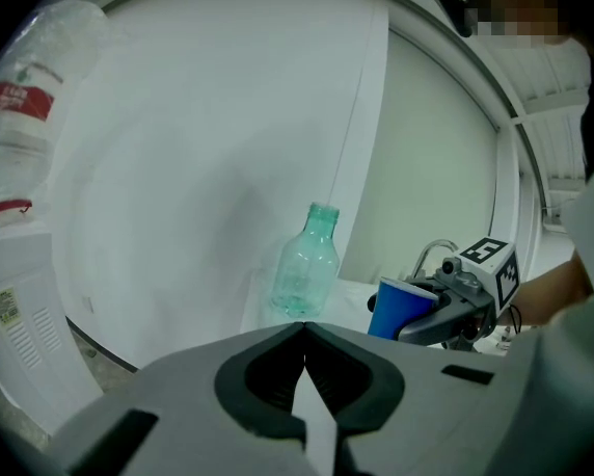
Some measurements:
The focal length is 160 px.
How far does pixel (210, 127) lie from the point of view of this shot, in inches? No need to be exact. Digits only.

15

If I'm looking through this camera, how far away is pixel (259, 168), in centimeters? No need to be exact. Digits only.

41

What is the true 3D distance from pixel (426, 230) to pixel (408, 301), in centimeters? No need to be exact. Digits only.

76

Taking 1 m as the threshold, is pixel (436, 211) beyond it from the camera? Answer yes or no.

no

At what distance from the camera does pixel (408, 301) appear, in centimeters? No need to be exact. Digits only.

12

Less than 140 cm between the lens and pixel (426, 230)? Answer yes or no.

yes

